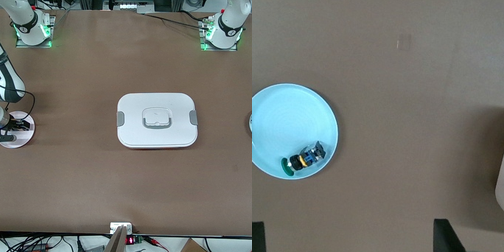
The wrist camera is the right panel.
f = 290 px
Does the blue plate at (274, 121) lie on the left-hand or right-hand side of the gripper?
Answer: left
Would the hand remain short of the blue plate at (274, 121) following a 17 cm forward move along its axis?
Answer: Yep
wrist view, fingers at the blue plate at (274, 121), up or down?
Answer: up
